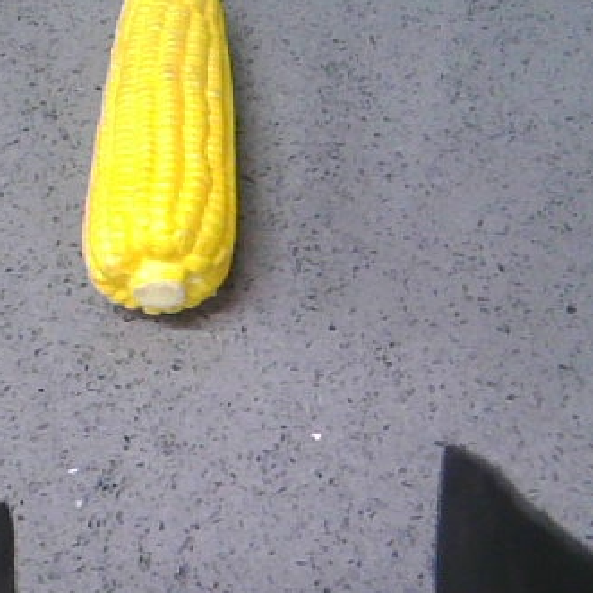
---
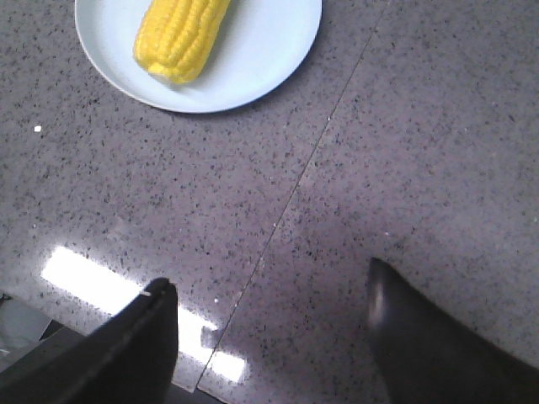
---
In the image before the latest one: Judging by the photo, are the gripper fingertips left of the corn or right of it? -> Right
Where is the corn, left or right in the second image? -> Left
